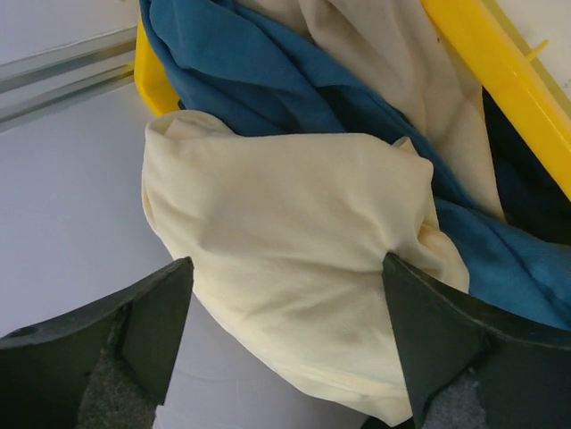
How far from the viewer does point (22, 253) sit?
0.804 ft

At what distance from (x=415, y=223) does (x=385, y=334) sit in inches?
1.98

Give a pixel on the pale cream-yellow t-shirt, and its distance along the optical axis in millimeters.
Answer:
[285,206], 143 millimeters

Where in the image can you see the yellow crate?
[499, 80]

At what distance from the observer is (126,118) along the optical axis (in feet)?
1.00

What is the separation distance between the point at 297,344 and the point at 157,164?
0.338ft

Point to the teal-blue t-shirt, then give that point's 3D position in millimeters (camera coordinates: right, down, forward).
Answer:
[268,80], at (-10, -59, 152)

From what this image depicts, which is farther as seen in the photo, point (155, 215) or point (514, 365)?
point (155, 215)

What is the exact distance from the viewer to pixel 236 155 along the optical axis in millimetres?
145

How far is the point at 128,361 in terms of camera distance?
0.293 ft

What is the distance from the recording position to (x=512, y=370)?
6.2cm

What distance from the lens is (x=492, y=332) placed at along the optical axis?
0.07 metres

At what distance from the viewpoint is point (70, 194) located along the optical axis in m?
0.27

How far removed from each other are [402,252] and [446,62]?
0.07m

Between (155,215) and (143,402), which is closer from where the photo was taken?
(143,402)

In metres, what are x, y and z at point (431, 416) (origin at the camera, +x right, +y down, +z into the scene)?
(0.040, 0.057, 0.098)

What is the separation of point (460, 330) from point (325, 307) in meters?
0.07

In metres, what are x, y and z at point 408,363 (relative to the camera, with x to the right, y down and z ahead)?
(0.040, 0.050, 0.117)

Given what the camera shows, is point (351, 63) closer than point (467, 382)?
No

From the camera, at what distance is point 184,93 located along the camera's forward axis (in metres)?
0.18
